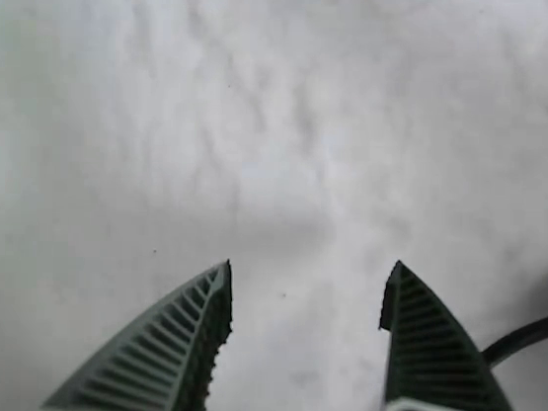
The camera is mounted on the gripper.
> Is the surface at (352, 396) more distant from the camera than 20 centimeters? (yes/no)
No
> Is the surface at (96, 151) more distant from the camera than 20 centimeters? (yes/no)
No
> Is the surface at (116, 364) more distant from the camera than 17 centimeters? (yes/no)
No
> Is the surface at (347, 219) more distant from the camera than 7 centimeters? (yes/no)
Yes
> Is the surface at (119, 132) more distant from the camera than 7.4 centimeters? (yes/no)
Yes
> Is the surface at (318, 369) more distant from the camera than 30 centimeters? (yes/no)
No
